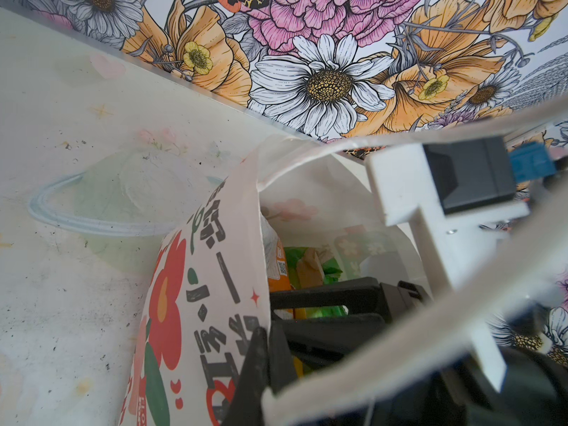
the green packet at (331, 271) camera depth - 24.4 centimetres.
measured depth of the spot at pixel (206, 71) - 48.9 centimetres.
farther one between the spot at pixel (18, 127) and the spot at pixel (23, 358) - The spot at pixel (18, 127).
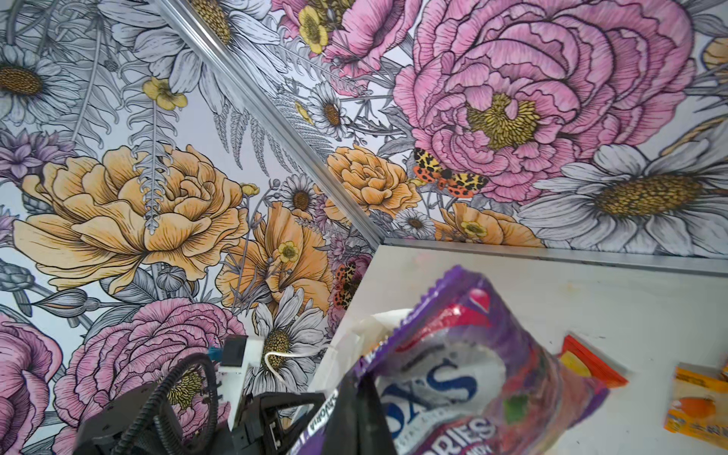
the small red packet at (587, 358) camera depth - 39.5 centimetres.
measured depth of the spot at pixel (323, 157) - 71.2 centimetres.
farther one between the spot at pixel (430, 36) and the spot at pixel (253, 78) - The spot at pixel (253, 78).
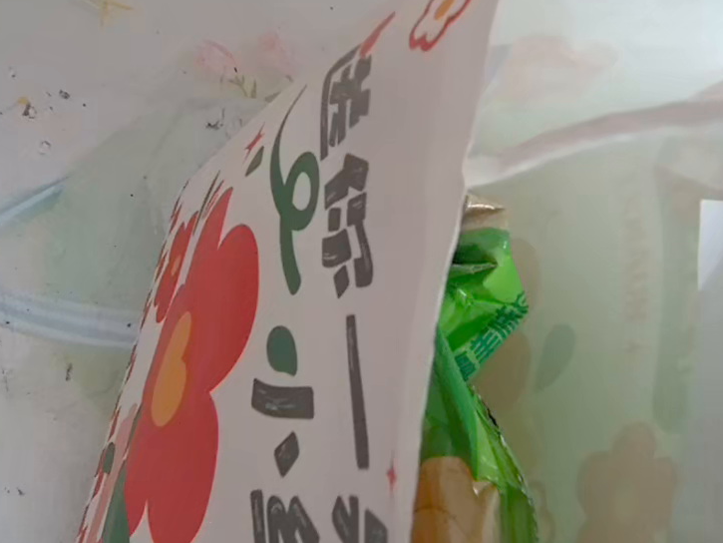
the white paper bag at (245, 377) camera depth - 13.4 centimetres.
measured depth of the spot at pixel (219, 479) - 13.3 centimetres.
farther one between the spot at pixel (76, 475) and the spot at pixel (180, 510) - The spot at pixel (76, 475).
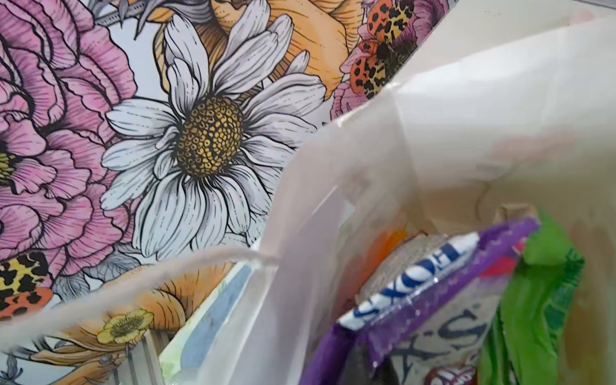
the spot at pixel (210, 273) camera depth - 57.5 centimetres.
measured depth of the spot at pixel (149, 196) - 45.9 centimetres.
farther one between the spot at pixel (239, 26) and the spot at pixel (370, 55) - The spot at pixel (370, 55).
